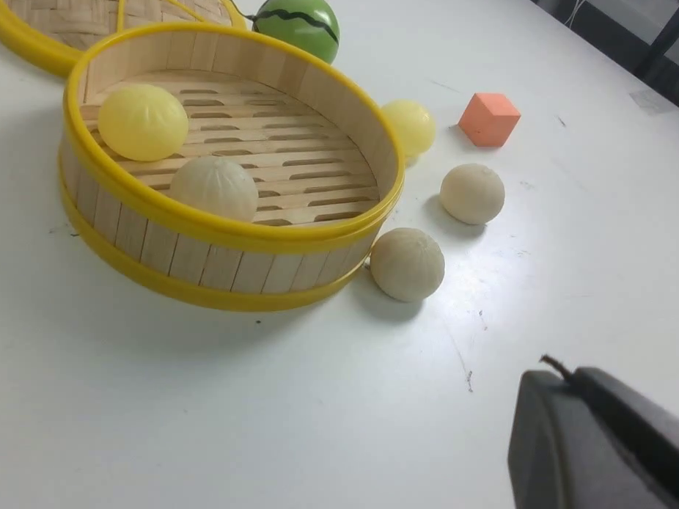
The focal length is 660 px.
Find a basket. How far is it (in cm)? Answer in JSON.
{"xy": [282, 115], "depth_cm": 50.8}
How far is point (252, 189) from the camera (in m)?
0.395
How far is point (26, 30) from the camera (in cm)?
49.4
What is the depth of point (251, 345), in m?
0.384
